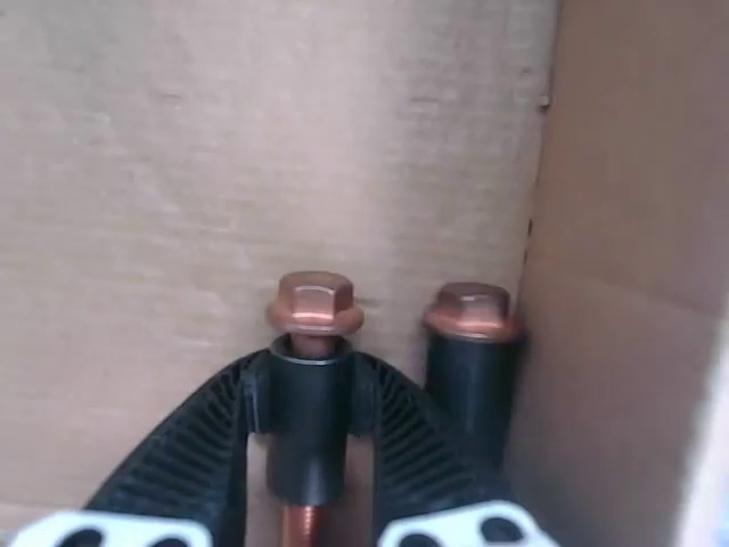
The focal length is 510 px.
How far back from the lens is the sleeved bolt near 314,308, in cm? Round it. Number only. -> 11
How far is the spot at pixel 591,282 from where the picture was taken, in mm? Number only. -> 111
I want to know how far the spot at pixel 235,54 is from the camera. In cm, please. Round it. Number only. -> 13
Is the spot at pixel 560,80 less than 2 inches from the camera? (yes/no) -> no
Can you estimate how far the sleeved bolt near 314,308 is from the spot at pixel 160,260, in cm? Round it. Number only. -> 5
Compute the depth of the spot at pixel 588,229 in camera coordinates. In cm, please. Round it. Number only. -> 11
